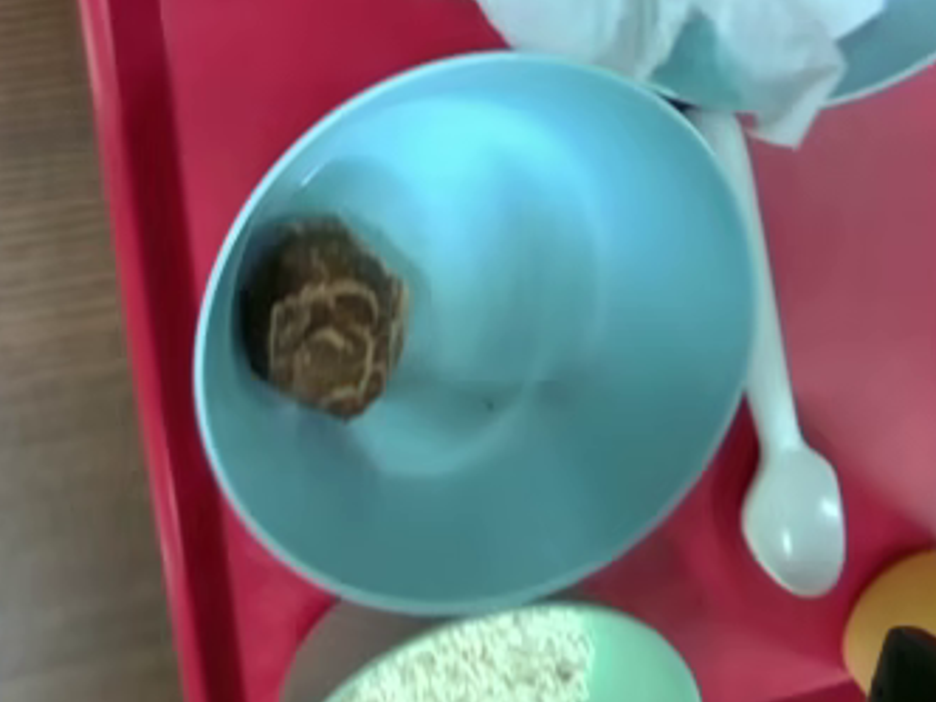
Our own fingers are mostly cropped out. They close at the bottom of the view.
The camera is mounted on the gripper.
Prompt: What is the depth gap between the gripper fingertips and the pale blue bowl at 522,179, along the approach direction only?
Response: 14.5 cm more.

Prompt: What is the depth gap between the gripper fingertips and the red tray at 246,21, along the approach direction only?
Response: 13.3 cm more.

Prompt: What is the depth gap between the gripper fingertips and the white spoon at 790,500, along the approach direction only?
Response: 15.8 cm more.

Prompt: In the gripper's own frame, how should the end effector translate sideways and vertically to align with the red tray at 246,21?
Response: The sideways and vertical offset from the gripper's axis to the red tray at 246,21 is 3.9 cm to the left and 5.0 cm up.

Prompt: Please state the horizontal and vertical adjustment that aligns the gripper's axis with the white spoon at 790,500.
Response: The sideways and vertical offset from the gripper's axis to the white spoon at 790,500 is 10.9 cm to the right and 9.1 cm down.

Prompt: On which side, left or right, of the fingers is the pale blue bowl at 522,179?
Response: Pretty sure it's right.

